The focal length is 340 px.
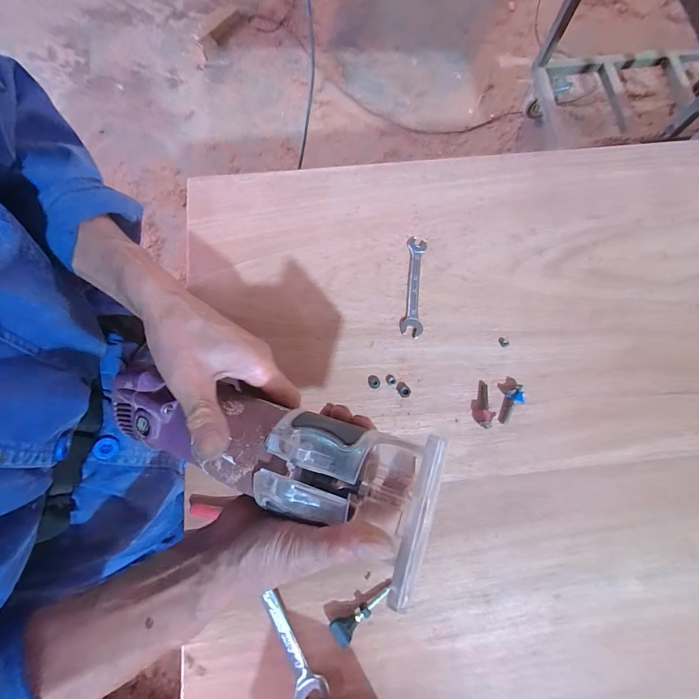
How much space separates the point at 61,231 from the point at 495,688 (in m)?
0.553

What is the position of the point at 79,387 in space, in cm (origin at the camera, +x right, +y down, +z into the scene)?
(-18.6, 2.6, 23.6)

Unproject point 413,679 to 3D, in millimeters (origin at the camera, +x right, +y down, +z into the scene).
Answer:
(63, 324, 338)

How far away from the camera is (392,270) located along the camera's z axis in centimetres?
44.3

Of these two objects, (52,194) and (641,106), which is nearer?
(52,194)

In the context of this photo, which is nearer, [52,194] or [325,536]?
[325,536]

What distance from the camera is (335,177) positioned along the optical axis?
0.473 meters

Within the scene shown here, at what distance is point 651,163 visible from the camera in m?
0.484

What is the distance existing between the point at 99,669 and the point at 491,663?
0.343m

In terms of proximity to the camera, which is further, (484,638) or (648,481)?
(648,481)

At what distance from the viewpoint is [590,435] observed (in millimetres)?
393

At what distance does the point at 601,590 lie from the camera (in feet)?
1.164

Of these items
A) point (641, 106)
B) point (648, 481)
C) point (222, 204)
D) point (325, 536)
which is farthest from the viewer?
point (641, 106)

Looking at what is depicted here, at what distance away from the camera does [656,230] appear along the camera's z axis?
1.516 ft

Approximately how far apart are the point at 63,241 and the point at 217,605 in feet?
0.893

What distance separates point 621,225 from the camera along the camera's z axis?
1.517ft

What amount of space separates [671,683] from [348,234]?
0.587 meters

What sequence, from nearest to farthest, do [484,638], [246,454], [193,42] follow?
[246,454] < [484,638] < [193,42]

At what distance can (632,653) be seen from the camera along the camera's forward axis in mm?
343

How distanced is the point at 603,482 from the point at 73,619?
1.594ft

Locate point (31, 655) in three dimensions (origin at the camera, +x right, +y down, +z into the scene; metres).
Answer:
(-0.194, 0.187, 0.210)

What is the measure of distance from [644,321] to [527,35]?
2.056 m

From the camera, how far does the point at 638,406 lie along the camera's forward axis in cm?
40.1
